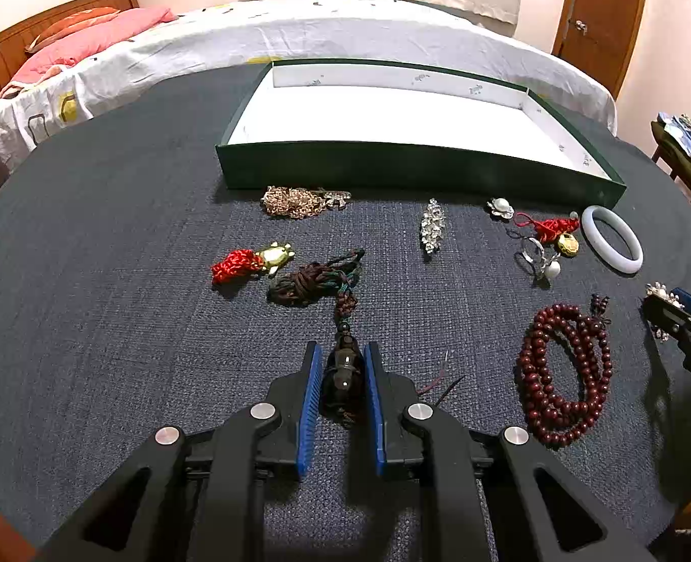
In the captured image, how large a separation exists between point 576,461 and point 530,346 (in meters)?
0.064

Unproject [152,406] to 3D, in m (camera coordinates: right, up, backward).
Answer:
(-0.083, -0.055, -0.108)

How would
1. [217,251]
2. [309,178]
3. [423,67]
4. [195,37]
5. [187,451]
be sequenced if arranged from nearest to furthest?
[187,451] < [217,251] < [309,178] < [423,67] < [195,37]

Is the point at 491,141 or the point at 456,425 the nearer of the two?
the point at 456,425

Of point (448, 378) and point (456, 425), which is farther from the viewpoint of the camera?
point (448, 378)

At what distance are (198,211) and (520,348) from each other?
0.199 m

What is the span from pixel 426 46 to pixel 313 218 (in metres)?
0.517

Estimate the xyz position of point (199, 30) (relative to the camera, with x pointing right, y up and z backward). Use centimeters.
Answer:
(-29.7, 50.9, -42.9)

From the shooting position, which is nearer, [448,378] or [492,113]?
[448,378]

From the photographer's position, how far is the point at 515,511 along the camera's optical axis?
0.045 metres

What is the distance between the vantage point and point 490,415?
114 millimetres

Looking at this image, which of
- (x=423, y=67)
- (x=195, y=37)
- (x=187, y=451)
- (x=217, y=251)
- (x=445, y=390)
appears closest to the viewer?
(x=187, y=451)

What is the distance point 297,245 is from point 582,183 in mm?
218

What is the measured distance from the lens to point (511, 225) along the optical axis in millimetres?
184

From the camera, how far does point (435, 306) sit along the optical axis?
0.145 metres

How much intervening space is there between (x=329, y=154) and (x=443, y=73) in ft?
0.809

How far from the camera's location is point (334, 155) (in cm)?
17.1

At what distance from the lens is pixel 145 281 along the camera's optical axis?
0.479ft

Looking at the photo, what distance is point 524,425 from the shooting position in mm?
110

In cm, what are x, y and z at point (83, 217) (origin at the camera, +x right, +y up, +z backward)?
(-20.5, 4.9, -17.6)

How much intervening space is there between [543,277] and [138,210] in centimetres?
26.7

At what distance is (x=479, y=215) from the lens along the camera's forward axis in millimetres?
186

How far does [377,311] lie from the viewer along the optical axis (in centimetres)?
14.3
